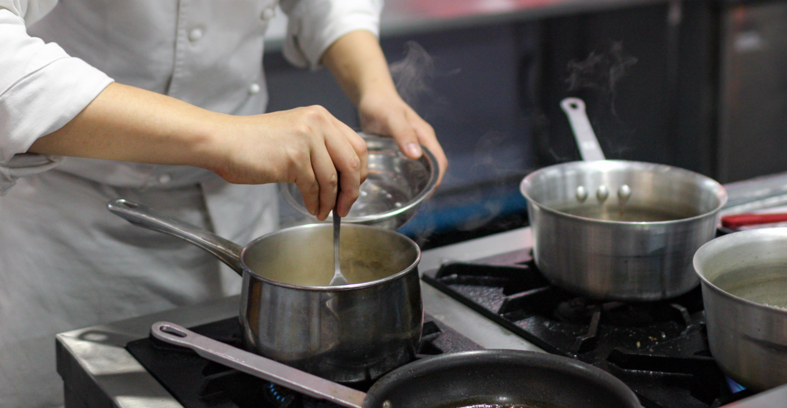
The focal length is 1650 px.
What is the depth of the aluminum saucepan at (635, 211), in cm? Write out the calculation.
Endpoints: (520, 188), (699, 281)
Physical size ≈ 23.6 cm
Size in the image = √((699 − 520)² + (281 − 188)²) = 202 px
Distance = focal length × physical size ÷ size in the image = 1650 × 23.6 ÷ 202 = 192.8 cm
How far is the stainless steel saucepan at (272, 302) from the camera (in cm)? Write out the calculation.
Endpoints: (111, 211), (417, 245)
Physical size ≈ 32.3 cm
Size in the image = √((417 − 111)² + (245 − 211)²) = 308 px
Distance = focal length × physical size ÷ size in the image = 1650 × 32.3 ÷ 308 = 173.0 cm
